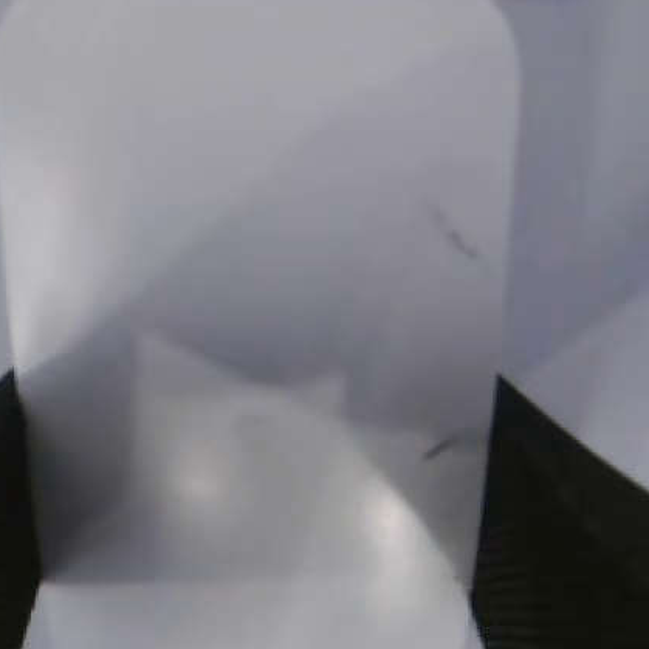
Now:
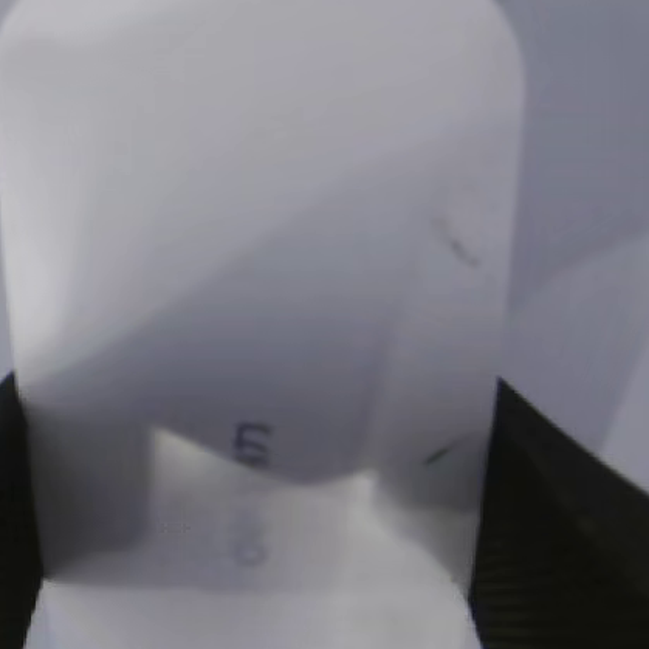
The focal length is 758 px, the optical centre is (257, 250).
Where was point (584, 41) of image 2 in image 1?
[546, 277]
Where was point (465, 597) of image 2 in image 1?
moved
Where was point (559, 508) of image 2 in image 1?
on the gripper
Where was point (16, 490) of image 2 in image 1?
on the gripper
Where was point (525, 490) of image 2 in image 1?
on the gripper
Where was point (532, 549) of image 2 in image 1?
on the gripper
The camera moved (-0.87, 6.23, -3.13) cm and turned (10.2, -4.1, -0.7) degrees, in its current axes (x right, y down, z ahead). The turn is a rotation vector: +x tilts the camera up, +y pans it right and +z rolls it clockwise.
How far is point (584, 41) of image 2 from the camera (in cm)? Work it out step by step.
In image 1: (546, 277)
Lens distortion: small
With the camera's turn undone = (546, 277) rotated by (-10.2, 4.1, 0.7) degrees = (617, 422)
Shift in y = 422 - 41 = 381 px
Pixels from centre = 422 - 250 = 172 px
Depth = (focal length * move down - pixels from centre * move ahead) / shift = (758 * 6.23 - 172 * (-3.13)) / 381 = (4722.34 - (-538.36)) / 381 = 5260.7 / 381 = 13.8 cm
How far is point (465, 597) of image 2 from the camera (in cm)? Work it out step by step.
In image 1: it moved, so can't triangulate
Depth ~ 10.4 cm
